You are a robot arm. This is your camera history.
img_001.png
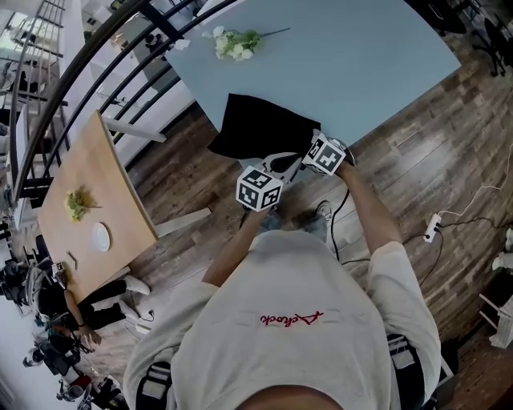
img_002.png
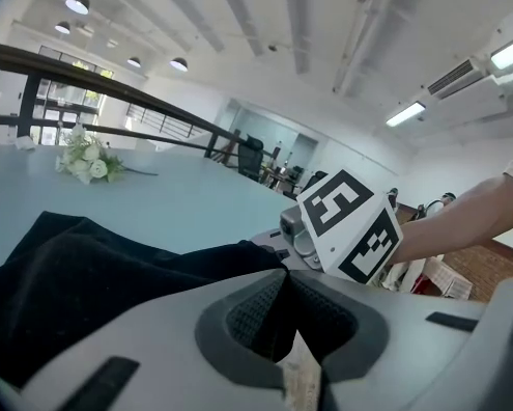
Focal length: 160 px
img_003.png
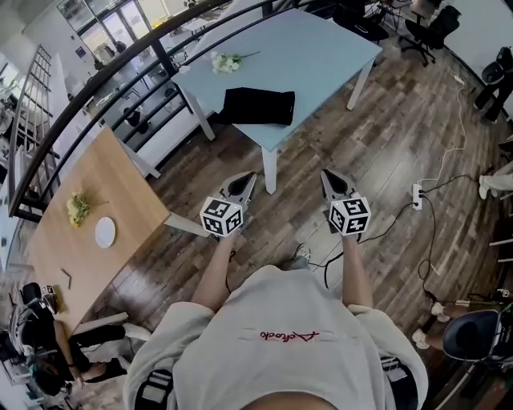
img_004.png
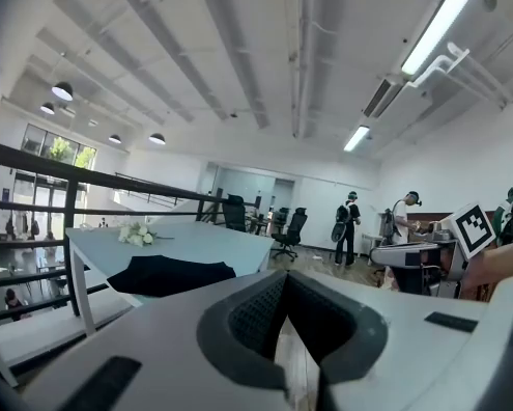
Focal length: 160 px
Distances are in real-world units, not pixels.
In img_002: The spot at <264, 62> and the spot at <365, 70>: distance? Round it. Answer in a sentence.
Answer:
Measured point to point, the spot at <264, 62> and the spot at <365, 70> are 3.1 meters apart.
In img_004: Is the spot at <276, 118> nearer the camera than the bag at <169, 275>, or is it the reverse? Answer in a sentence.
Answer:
Measured from the camera, the closer of the spot at <276, 118> and the bag at <169, 275> is the bag at <169, 275>.
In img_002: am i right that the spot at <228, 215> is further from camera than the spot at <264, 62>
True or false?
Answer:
false
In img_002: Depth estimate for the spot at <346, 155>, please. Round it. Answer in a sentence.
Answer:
The distance from the camera to the spot at <346, 155> comes out to 3.7 meters.
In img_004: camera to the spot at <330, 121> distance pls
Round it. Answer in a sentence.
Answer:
The range from the camera to the spot at <330, 121> is 3.4 meters.
